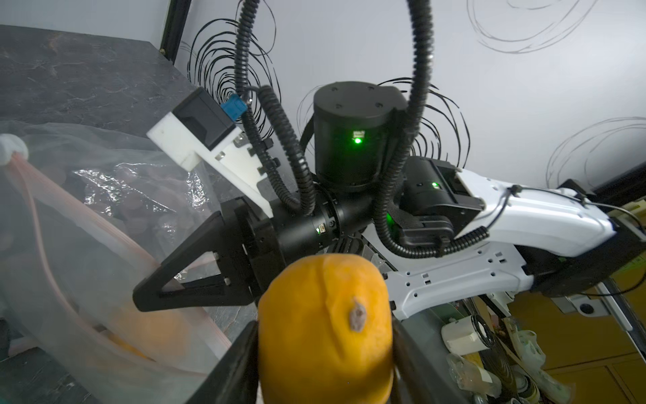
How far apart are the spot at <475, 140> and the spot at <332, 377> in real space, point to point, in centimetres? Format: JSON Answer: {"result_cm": 55.1}
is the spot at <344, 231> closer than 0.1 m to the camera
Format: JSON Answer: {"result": false}
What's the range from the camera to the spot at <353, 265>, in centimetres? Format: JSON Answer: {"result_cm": 8.5}
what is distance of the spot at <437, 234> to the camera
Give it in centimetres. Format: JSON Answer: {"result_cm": 18.8}
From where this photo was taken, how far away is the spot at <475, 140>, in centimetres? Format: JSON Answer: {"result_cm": 47.9}
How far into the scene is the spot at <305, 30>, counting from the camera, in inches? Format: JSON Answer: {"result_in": 21.1}
